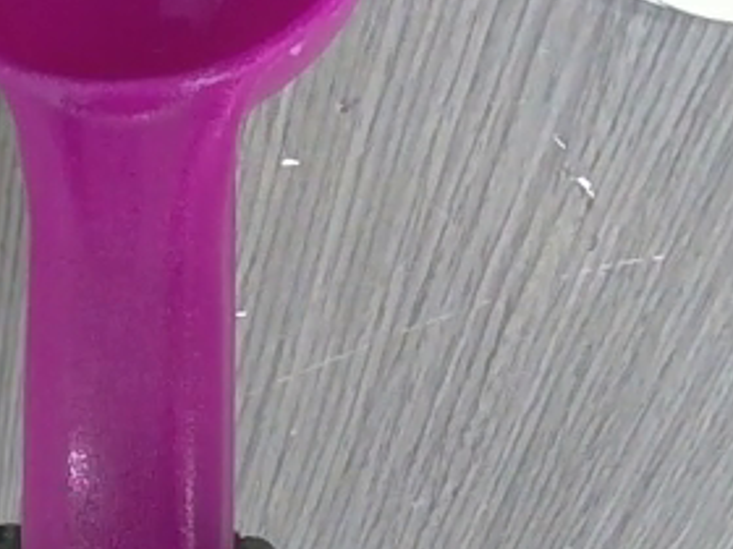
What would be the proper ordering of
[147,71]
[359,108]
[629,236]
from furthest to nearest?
1. [629,236]
2. [359,108]
3. [147,71]

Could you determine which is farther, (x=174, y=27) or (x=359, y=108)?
(x=359, y=108)

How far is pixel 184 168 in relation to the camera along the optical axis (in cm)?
10.7

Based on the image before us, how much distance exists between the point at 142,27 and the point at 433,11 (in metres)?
0.106

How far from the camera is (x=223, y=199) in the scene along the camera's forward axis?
111mm

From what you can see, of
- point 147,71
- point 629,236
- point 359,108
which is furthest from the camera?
point 629,236

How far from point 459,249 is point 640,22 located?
2.01 inches

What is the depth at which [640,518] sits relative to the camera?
0.274m

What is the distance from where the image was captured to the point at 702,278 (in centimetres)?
24.4

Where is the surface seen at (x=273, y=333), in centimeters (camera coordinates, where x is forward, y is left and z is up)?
(23.8, 2.0, -1.2)

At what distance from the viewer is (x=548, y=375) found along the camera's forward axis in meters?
0.251

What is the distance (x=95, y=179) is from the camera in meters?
0.106

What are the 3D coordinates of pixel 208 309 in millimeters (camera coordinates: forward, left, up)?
(110, 16, -3)

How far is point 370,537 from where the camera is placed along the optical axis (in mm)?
269

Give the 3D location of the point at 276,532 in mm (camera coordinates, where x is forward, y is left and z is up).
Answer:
(265, 22, -61)

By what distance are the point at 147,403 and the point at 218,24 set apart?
0.037m

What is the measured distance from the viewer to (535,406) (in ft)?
0.836

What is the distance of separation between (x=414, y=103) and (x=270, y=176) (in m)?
0.029

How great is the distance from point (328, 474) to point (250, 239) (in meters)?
0.063

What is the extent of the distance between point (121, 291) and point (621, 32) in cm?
13.5

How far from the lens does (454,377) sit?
0.249 metres

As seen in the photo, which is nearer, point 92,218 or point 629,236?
point 92,218
